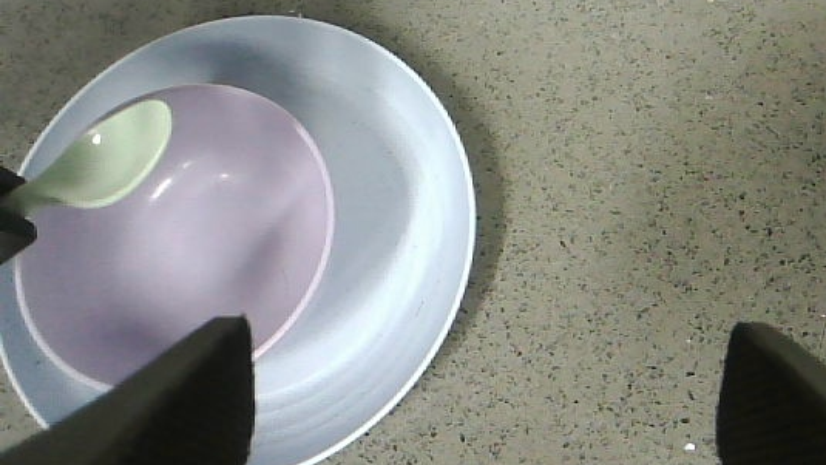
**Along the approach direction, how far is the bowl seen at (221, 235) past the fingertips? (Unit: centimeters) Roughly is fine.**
~24cm

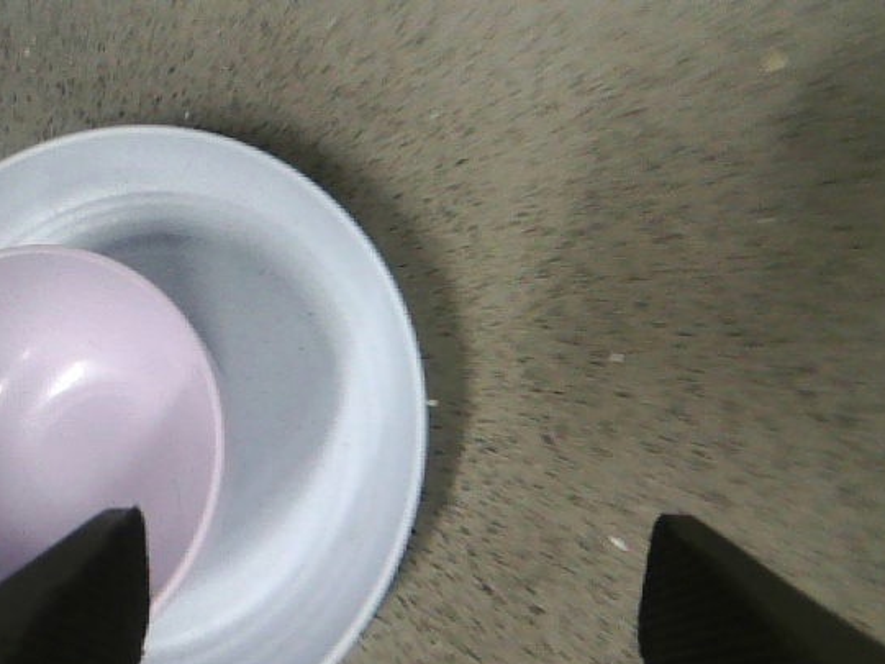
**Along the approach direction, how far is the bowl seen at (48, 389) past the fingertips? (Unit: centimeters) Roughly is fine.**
~18cm

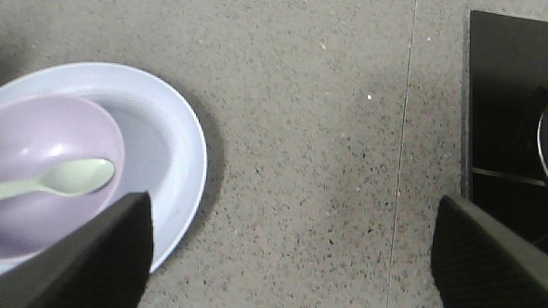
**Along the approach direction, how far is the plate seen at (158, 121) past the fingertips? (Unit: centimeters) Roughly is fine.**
~29cm

